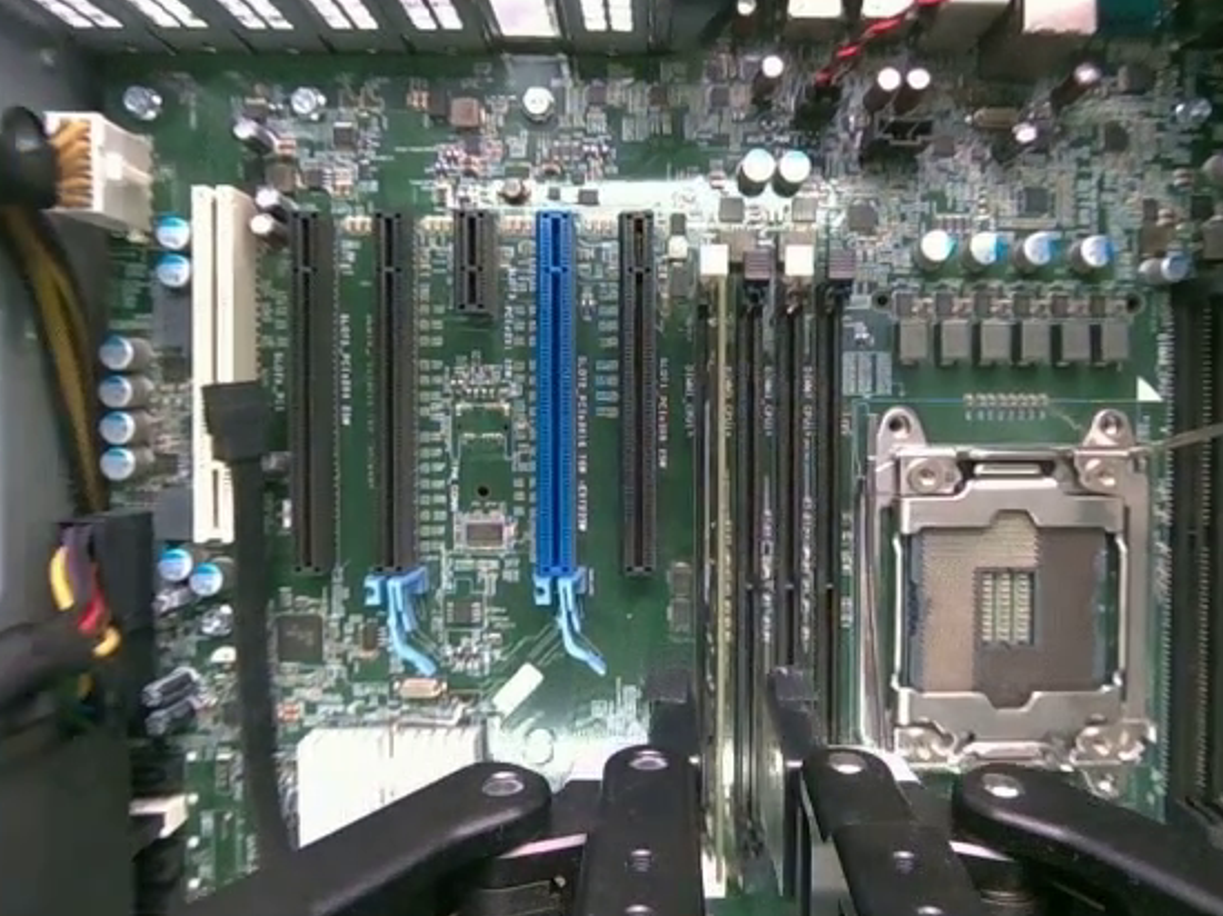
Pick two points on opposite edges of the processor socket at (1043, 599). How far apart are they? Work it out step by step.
True span ~ 7.5 cm
Endpoints: (863, 599), (1148, 599)
Span in the image = 1148 - 863 = 285 px
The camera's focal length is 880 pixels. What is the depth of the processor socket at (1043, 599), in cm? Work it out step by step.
Depth = focal length * true span / span in the image = 880 * 7.5 / 285 = 23.2 cm
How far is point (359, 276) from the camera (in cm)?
22.3
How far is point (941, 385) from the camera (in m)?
0.226
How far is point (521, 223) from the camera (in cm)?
22.4
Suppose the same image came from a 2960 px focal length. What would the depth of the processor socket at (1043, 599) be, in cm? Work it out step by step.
Depth = focal length * true span / span in the image = 2960 * 7.5 / 285 = 77.9 cm
